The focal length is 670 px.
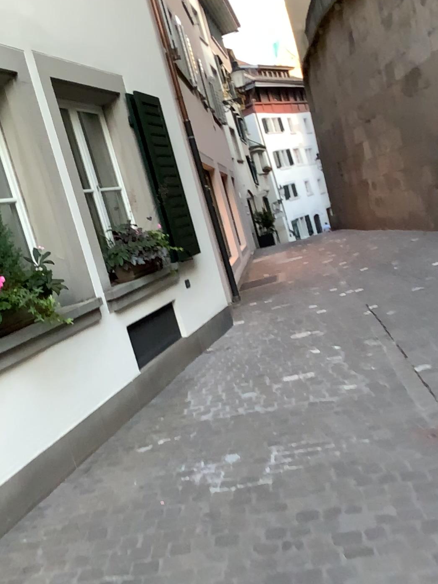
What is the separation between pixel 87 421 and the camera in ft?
13.4

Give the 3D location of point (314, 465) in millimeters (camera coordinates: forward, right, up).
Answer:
(3219, 459, -836)

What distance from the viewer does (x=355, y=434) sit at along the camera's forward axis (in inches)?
139

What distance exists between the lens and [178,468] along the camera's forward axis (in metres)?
3.54

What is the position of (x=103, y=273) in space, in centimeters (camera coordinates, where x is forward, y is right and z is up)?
(474, -82, 13)

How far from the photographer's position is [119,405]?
4.52 meters

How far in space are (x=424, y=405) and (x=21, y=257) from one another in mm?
2448

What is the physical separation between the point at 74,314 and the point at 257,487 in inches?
72.9

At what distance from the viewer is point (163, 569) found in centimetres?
254

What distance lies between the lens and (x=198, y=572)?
2.46 m

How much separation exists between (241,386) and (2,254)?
2061 millimetres

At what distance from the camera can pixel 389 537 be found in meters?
2.43

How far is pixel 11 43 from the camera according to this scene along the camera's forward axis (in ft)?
13.7

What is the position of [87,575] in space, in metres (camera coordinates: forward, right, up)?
(2.60, -0.52, -1.12)

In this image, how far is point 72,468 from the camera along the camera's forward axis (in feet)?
12.5
